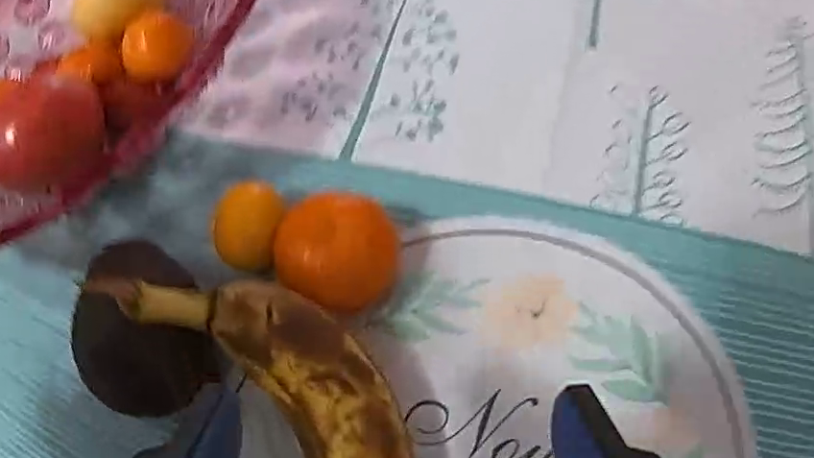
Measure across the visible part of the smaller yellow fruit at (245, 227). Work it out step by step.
True size ≈ 3.6 cm
Endpoints: (234, 268), (258, 181)
Size in the image = sqrt((258 - 234)^2 + (268 - 181)^2) = 90 px
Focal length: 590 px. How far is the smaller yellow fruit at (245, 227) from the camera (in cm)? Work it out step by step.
Depth = focal length * true size / size in the image = 590 * 3.6 / 90 = 23.6 cm
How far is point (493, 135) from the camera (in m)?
0.251
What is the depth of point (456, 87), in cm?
26.8
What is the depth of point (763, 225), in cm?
20.5
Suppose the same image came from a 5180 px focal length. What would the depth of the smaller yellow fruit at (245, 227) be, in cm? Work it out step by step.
Depth = focal length * true size / size in the image = 5180 * 3.6 / 90 = 207.2 cm
